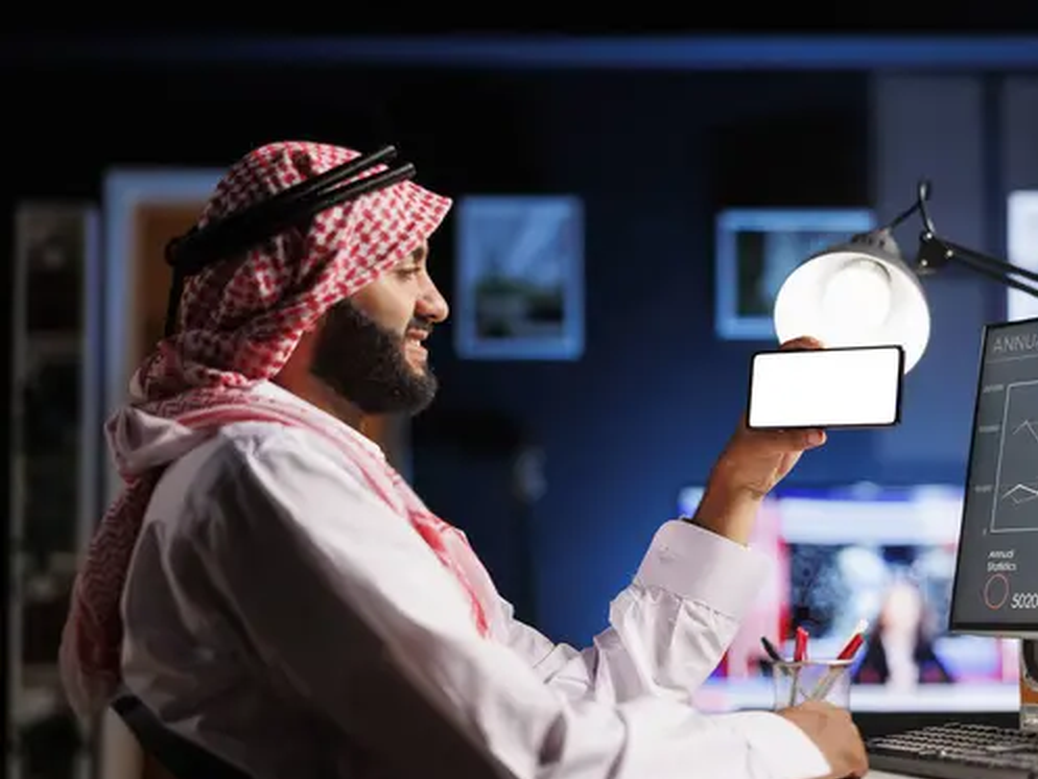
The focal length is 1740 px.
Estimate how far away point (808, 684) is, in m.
1.83
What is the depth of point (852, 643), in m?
1.83
